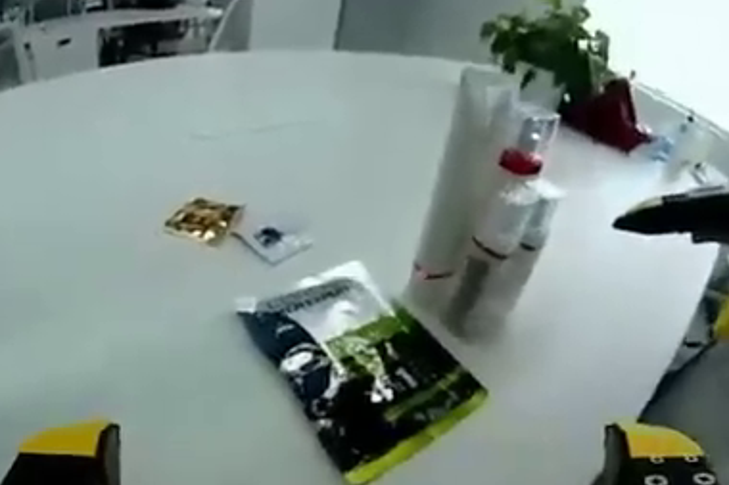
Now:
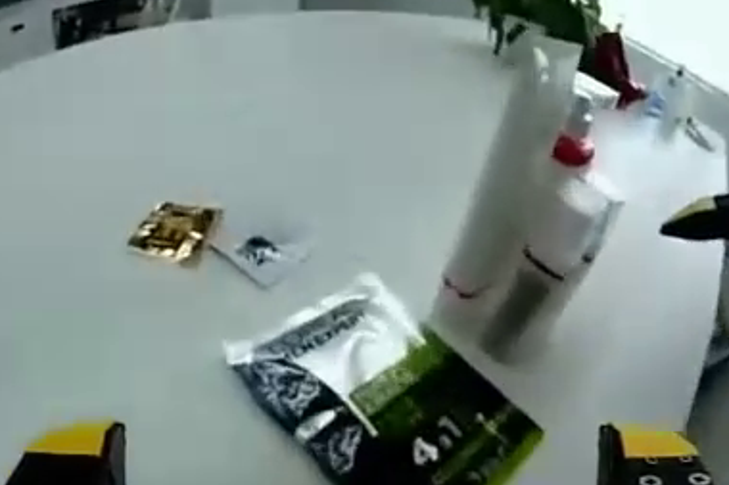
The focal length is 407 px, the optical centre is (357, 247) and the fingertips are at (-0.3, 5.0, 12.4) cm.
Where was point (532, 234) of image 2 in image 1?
[477, 224]
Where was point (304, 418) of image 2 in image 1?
[288, 355]
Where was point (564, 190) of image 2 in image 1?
[504, 190]
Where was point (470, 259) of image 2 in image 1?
[433, 246]
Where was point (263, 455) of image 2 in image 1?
[252, 379]
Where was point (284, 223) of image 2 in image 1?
[295, 219]
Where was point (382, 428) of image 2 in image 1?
[348, 369]
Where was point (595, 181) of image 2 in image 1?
[539, 186]
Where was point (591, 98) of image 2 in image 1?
[537, 120]
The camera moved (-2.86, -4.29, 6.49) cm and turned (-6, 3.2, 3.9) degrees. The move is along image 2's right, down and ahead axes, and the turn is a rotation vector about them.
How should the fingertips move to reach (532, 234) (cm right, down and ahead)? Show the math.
Same point in image 1: (477, 224)
Lens distortion: too large to triangulate
Depth ≈ 20.1 cm
Right of the camera ≈ 9.2 cm
Down from the camera ≈ -0.7 cm
From the fingertips = (right, down, depth) - fingertips = (9.2, -0.7, 20.1) - (-0.3, 5.0, 12.4) = (9.5, -5.7, 7.7) cm
Would the fingertips close on that exact spot? no
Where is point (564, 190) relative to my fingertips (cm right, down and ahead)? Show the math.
Same point in image 1: (504, 190)
Lens distortion: too large to triangulate
Depth ≈ 19.0 cm
Right of the camera ≈ 10.7 cm
Down from the camera ≈ -2.9 cm
From the fingertips = (right, down, depth) - fingertips = (10.7, -2.9, 19.0) - (-0.3, 5.0, 12.4) = (11.0, -7.9, 6.6) cm
Would the fingertips close on that exact spot? no
